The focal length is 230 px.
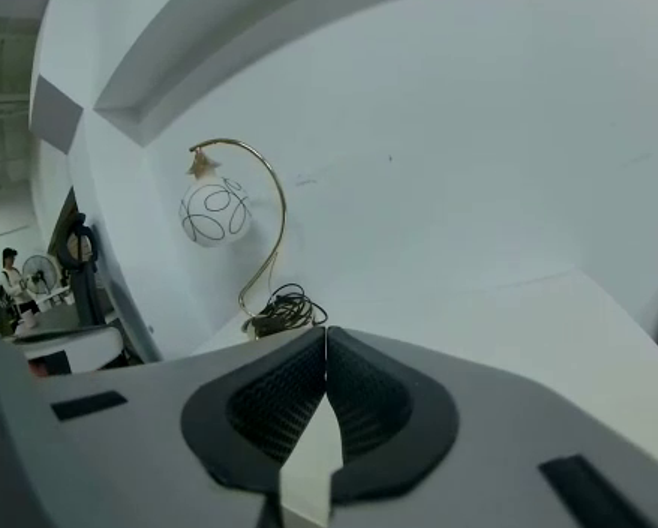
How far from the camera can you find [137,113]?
1.725 feet

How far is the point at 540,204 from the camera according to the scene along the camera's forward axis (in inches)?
11.62

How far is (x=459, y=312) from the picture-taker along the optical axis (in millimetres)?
380

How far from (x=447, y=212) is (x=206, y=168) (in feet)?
1.415

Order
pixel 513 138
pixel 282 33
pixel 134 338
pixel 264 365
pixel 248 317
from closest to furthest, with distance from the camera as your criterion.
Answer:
pixel 264 365 → pixel 513 138 → pixel 282 33 → pixel 248 317 → pixel 134 338

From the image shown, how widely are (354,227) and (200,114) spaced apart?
1.586 ft

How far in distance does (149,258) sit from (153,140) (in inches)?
15.06

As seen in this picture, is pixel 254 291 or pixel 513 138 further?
pixel 254 291

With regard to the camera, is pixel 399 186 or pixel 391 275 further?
pixel 391 275

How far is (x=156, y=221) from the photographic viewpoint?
2.106 feet

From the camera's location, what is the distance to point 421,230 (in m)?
0.391

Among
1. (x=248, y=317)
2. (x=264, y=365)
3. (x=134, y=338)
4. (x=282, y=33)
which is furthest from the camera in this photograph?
(x=134, y=338)

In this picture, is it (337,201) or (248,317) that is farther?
(248,317)

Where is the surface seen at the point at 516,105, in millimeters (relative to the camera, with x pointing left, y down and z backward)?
(-305, -239, -243)

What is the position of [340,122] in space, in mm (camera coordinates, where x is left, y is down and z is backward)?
(-22, -253, -355)

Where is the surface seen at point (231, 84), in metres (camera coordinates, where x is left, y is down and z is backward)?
(0.225, -0.395, -0.388)

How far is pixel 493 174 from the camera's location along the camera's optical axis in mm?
306

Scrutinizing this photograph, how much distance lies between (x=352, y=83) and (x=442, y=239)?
0.325 m

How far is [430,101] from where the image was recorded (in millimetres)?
290

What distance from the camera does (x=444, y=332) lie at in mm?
352

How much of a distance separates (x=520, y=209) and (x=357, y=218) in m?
0.298

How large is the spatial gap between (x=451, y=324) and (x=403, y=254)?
0.502 feet

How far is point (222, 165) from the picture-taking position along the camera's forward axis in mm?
485
